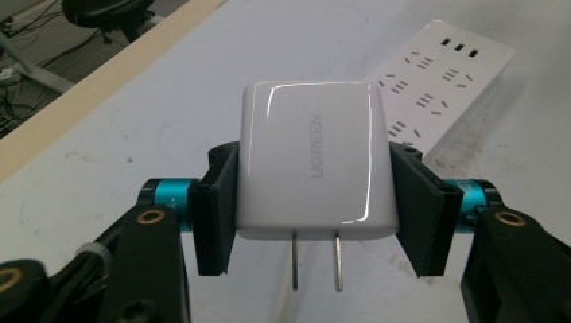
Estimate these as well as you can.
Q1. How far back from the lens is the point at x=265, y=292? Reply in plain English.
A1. Depth: 19.8 centimetres.

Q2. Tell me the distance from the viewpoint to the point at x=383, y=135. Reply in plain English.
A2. I'd say 10.4 centimetres.

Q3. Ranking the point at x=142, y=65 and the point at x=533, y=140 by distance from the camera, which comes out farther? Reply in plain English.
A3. The point at x=142, y=65, by depth.

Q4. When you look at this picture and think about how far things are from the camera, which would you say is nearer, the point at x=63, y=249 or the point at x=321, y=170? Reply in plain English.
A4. That's the point at x=321, y=170.

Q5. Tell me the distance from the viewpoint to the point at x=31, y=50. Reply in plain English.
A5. About 180.9 centimetres.

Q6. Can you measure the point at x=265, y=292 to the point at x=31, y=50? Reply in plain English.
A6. That's roughly 237.8 centimetres.

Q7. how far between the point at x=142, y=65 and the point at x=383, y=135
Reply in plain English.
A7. About 37.2 centimetres apart.

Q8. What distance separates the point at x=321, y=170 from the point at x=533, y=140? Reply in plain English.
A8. Approximately 25.7 centimetres.

